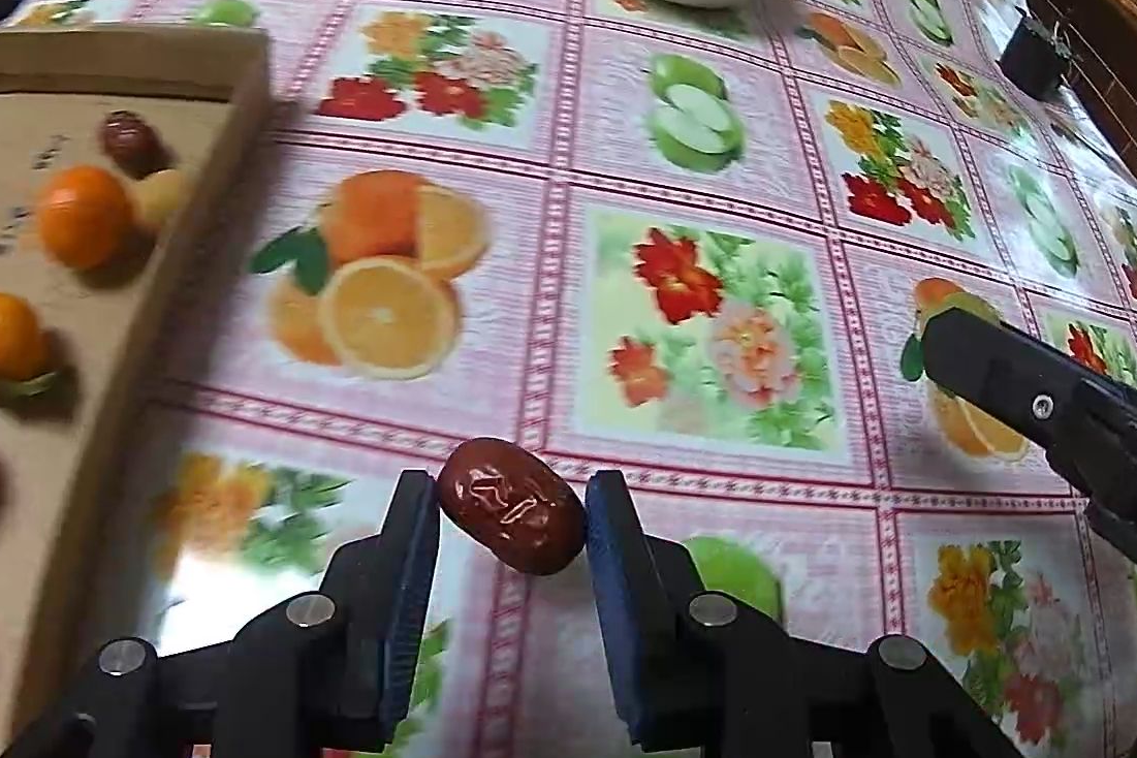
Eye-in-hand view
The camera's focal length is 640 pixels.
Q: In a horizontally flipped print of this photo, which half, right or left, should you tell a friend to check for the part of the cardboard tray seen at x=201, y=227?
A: right
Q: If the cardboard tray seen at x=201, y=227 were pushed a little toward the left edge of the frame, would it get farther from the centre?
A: yes
